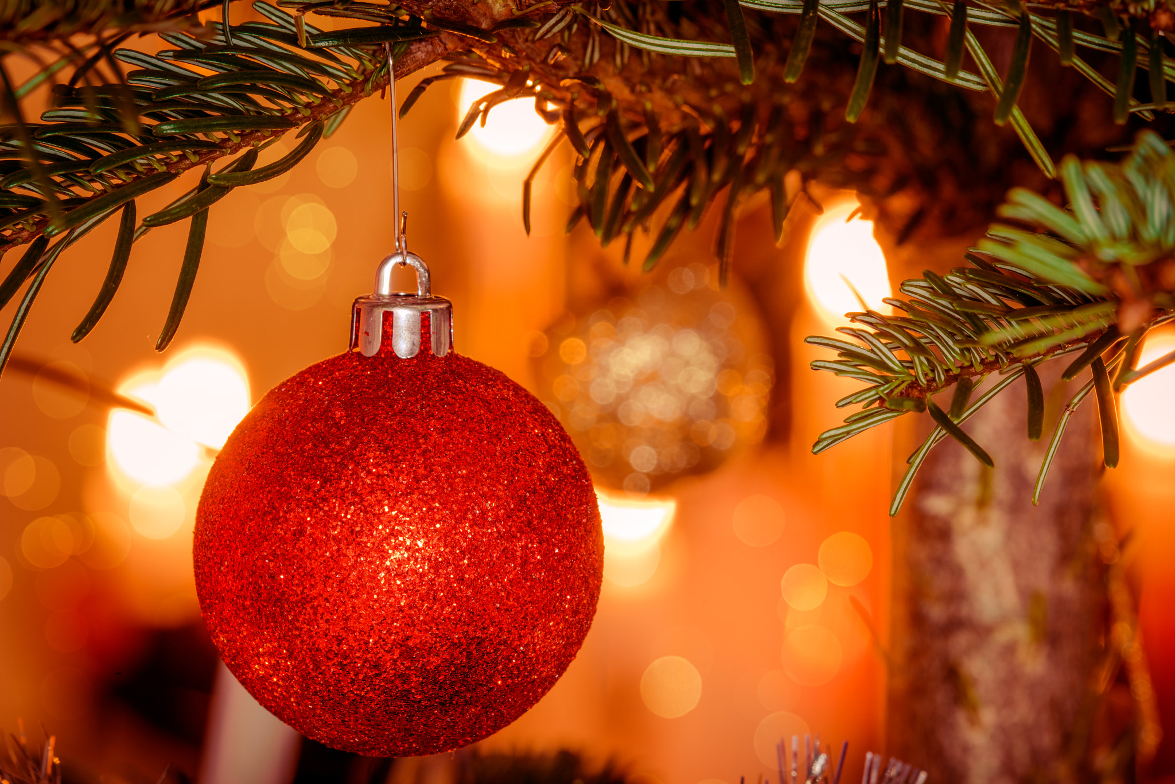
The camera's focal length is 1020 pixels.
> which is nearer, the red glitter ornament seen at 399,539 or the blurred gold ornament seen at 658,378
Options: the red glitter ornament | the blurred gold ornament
the red glitter ornament
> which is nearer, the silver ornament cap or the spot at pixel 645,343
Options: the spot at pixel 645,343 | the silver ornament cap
the silver ornament cap
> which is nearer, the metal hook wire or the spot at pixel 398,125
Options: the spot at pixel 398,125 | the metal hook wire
the metal hook wire
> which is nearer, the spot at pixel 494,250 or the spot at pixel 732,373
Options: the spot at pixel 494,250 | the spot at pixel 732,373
the spot at pixel 732,373
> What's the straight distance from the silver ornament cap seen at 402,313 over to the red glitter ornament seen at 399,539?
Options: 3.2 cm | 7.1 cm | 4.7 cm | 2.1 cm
3.2 cm
